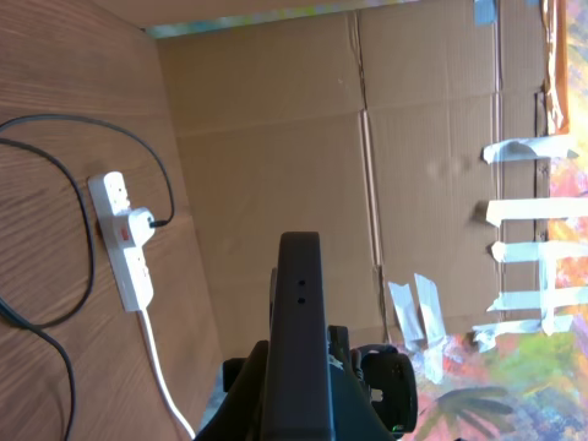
Q1. Let me know the depth of pixel (517, 154).
A1. The camera is separated from pixel (517, 154) by 35.6 inches.

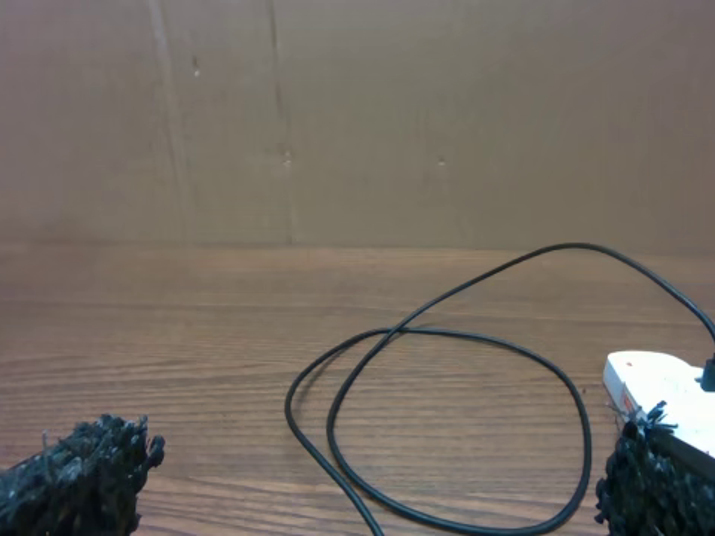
Q2. Let me know the depth of pixel (185, 276).
A2. The camera is separated from pixel (185, 276) by 23.0 inches.

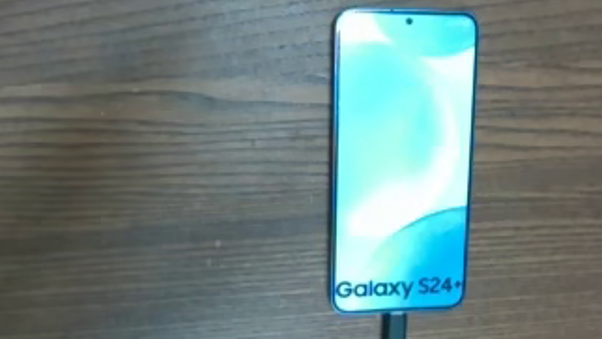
Q3. Let me know the depth of pixel (358, 90).
A3. The camera is separated from pixel (358, 90) by 12.2 inches.

